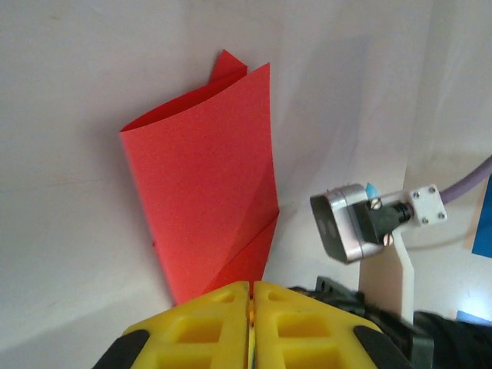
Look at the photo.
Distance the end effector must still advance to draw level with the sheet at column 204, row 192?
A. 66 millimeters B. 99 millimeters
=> A
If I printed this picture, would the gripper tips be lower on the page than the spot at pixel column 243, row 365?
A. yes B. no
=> B
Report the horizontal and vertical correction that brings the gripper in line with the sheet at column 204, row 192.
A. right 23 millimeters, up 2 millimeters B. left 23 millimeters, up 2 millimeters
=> B
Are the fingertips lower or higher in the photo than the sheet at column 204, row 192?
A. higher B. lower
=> B
